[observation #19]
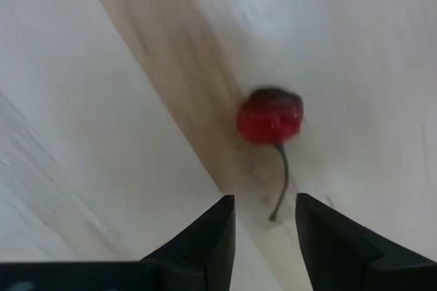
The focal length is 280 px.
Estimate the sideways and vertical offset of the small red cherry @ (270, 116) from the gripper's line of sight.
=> Right: 0.0 in, up: 1.5 in
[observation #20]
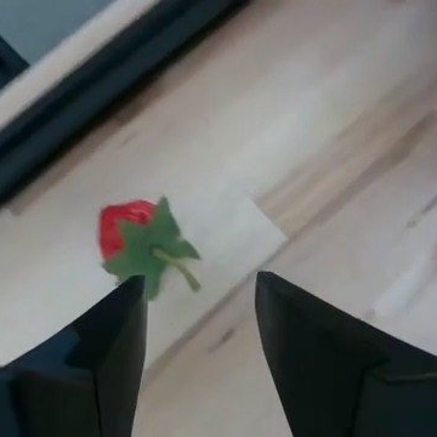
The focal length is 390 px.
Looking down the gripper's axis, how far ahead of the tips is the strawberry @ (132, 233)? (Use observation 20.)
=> 2.1 in
